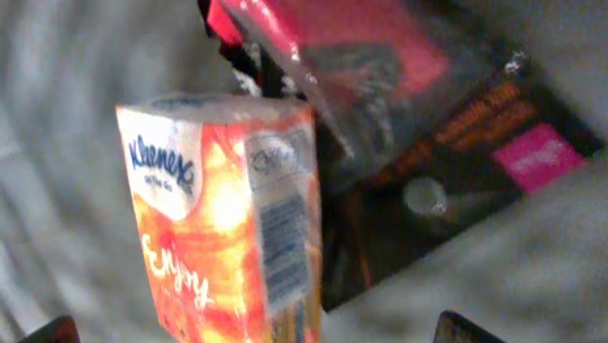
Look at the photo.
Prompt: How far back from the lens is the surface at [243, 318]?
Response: I'd estimate 3.7 in.

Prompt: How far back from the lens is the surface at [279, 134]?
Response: I'd estimate 3.5 in.

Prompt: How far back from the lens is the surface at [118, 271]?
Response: I'd estimate 5.9 in.

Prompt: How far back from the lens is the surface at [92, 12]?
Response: I'd estimate 4.8 in.

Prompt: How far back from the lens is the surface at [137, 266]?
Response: I'd estimate 5.9 in.

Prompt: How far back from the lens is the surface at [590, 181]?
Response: I'd estimate 5.0 in.

